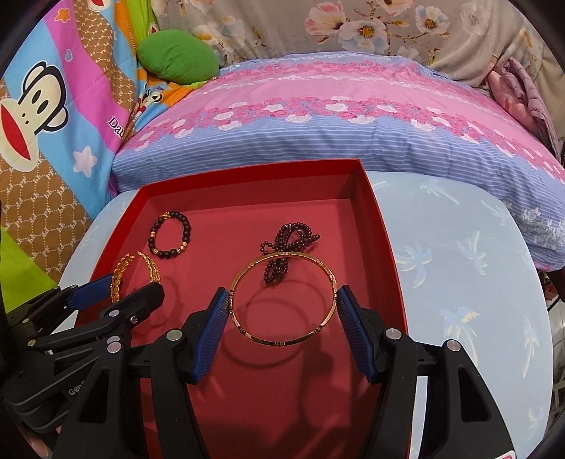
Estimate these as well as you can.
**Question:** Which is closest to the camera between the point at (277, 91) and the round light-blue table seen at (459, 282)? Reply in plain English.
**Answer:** In this photo, of the point at (277, 91) and the round light-blue table seen at (459, 282), the one closer to the camera is the round light-blue table seen at (459, 282).

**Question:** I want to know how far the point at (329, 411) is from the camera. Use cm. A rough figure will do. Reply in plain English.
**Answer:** In camera coordinates, the point at (329, 411) has a depth of 11 centimetres.

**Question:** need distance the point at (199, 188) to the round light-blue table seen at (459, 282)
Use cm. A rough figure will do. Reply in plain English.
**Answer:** The round light-blue table seen at (459, 282) lies at a distance from the point at (199, 188) of about 27 centimetres.

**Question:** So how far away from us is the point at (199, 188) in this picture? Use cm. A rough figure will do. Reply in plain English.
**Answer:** The depth of the point at (199, 188) is 22 centimetres.

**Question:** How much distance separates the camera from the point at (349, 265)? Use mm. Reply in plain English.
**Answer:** The range from the camera to the point at (349, 265) is 171 millimetres.

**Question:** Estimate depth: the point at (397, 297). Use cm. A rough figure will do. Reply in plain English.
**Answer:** The point at (397, 297) has a depth from the camera of 10 centimetres.

